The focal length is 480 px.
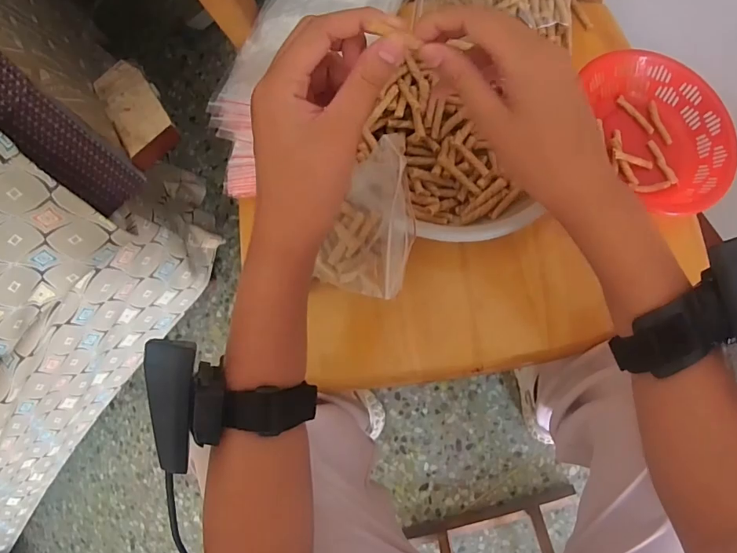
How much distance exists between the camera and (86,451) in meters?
0.94

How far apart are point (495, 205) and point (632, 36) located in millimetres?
492

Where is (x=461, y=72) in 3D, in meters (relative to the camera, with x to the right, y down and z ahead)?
(0.045, -0.109, 0.237)

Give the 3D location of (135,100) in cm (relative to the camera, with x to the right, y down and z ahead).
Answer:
(-27.2, -20.1, 48.1)

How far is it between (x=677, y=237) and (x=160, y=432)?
43.4cm

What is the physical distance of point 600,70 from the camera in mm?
372

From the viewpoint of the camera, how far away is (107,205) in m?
0.48

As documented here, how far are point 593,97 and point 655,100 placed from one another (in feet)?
0.23

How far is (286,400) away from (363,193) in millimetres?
170

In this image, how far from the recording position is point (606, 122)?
396 mm

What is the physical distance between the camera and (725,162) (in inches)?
13.25

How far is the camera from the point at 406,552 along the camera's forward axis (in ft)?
1.16

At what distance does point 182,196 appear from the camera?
2.586 feet

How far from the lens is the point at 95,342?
0.67 metres

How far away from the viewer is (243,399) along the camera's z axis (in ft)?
0.81

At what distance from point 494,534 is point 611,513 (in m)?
0.54

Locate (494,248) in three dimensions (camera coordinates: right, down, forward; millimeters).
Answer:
(106, -24, 400)

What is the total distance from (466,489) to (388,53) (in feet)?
2.43
